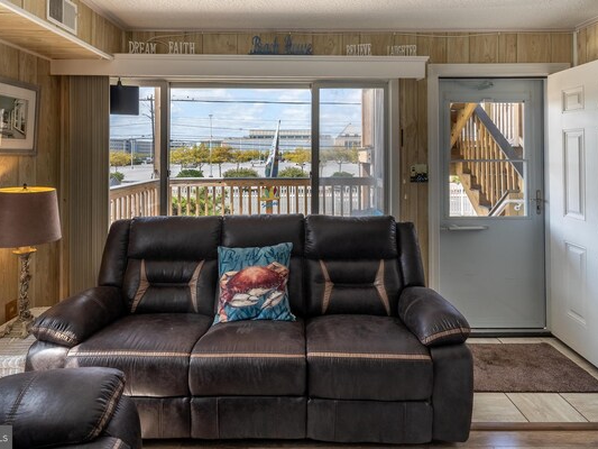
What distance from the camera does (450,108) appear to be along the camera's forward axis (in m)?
3.65

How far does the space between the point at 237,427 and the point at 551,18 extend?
3.41 metres

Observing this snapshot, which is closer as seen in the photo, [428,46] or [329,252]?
[329,252]

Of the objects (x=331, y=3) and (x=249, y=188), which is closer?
(x=331, y=3)

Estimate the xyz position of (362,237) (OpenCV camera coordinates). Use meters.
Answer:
(0.39, 0.08, 2.79)

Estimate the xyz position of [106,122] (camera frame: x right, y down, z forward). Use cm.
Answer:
(-141, -74, 333)

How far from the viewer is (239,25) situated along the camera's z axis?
3.38 metres

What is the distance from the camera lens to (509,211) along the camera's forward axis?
3.70 m

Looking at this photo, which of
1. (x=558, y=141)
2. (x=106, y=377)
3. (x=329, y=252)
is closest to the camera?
(x=106, y=377)

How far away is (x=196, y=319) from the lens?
256 centimetres

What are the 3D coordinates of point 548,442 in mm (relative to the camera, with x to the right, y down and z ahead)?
(1208, 1058, 2210)

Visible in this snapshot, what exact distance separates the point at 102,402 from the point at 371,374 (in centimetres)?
115

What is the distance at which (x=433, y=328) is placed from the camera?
2.14 meters

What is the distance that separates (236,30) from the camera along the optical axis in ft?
11.4

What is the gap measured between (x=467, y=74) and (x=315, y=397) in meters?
2.73

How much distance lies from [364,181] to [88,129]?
2.09 m

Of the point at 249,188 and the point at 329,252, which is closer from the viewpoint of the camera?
the point at 329,252

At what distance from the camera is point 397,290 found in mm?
2712

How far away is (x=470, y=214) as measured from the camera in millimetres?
3685

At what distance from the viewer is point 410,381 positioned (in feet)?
6.82

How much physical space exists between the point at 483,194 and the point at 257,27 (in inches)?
86.9

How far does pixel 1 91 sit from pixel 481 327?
375 centimetres

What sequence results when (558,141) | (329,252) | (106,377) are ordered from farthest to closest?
(558,141)
(329,252)
(106,377)
